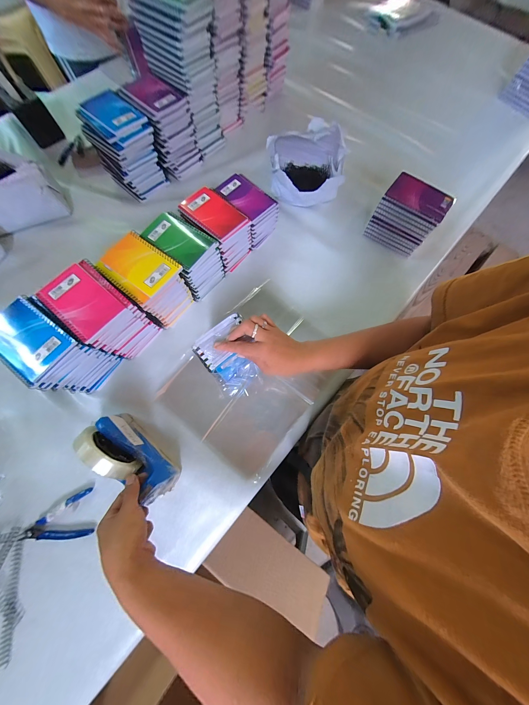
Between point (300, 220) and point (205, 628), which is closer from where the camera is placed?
point (205, 628)

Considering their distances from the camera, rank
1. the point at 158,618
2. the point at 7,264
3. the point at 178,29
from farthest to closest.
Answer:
the point at 7,264
the point at 178,29
the point at 158,618

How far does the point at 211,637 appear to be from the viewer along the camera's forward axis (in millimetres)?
220

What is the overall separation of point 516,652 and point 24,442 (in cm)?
63.5

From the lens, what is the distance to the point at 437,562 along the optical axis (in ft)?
0.459

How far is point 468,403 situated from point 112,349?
0.501 meters

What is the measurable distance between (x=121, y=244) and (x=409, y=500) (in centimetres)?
55.0

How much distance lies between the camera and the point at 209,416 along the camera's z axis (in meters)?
0.453

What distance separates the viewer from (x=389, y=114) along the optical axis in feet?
2.201

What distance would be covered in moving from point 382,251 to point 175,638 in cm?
74.3

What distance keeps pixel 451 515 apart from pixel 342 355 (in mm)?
231

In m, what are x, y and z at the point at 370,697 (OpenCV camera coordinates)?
(0.068, 0.222, 0.146)

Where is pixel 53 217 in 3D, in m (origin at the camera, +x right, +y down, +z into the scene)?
(-0.519, -0.332, 0.556)

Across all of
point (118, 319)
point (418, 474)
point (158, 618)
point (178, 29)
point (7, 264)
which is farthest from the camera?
point (7, 264)

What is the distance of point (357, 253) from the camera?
56.9 cm

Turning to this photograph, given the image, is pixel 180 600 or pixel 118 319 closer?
pixel 180 600

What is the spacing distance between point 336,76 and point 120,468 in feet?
4.213

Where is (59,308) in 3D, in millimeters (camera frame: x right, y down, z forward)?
(-333, -72, 367)

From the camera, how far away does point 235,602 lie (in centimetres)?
25.1

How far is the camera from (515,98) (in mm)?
673

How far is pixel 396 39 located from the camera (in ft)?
2.694

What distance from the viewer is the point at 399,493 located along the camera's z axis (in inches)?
7.17

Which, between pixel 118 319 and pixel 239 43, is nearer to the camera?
pixel 118 319
